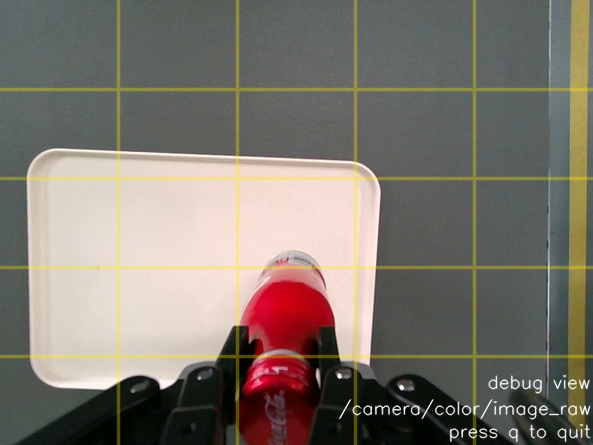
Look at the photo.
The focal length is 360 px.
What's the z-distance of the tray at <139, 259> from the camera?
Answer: 38.3 centimetres.
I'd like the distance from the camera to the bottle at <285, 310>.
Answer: 15.2 centimetres.
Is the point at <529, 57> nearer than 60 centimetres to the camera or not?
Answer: Yes.
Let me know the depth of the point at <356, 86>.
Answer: 37.5 centimetres.
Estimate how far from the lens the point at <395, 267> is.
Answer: 39.0 centimetres.
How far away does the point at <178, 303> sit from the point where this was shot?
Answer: 38.7 centimetres.
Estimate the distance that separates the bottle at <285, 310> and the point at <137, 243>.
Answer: 28.6 centimetres.
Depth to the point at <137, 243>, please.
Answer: 38.2 centimetres.
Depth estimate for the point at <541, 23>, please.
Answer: 37.2 centimetres.
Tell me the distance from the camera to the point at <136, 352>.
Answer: 39.0 centimetres.
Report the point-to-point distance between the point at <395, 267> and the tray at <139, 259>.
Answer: 27.7 centimetres.
